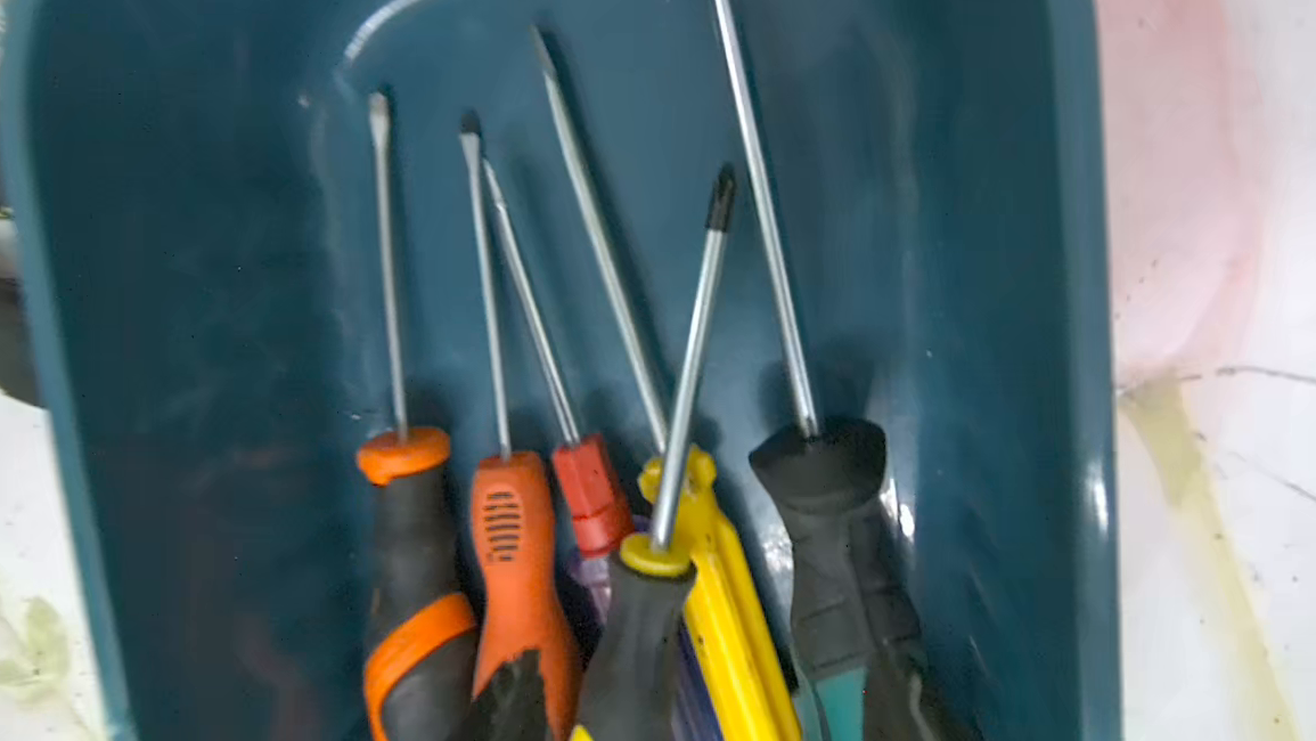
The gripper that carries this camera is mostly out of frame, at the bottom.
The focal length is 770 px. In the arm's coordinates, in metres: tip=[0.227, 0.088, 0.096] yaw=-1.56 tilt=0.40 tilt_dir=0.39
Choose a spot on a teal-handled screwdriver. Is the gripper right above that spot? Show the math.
Teal-handled screwdriver: at (817, 465)
Where the gripper would land: (759, 463)
Error right in the image ≈ 0.013 m
Error up in the image ≈ 0.008 m
Image right, in the arm's axes = (cos(yaw), sin(yaw)) = (cos(-1.56), sin(-1.56)) = (0.011, -1.000)
Image up, in the arm's axes = (-sin(yaw), cos(yaw)) = (1.000, 0.011)
Move = error right × image right + error up × image up = 0.013 × (0.011, -1.000) + 0.008 × (1.000, 0.011) = (0.008, -0.013) m
New position = tip + move = (0.227, 0.088) + (0.008, -0.013) = (0.235, 0.075) m
Distance to move = √(0.008² + (-0.013)²) = 0.015 m
Lined up (within 0.02 m)? 0.015 < 0.02, so yes
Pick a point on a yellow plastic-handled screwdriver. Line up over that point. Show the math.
Yellow plastic-handled screwdriver: at (726, 623)
Where the gripper would land: (759, 463)
Error right in the image ≈ -0.005 m
Error up in the image ≈ -0.031 m
Image right, in the arm's axes = (cos(yaw), sin(yaw)) = (cos(-1.56), sin(-1.56)) = (0.011, -1.000)
Image up, in the arm's axes = (-sin(yaw), cos(yaw)) = (1.000, 0.011)
Move = error right × image right + error up × image up = -0.005 × (0.011, -1.000) + (-0.031) × (1.000, 0.011) = (-0.031, 0.005) m
New position = tip + move = (0.227, 0.088) + (-0.031, 0.005) = (0.196, 0.093) m
Distance to move = √((-0.031)² + 0.005²) = 0.031 m
Already lined up (within 0.02 m)? 0.031 ≥ 0.02, so no
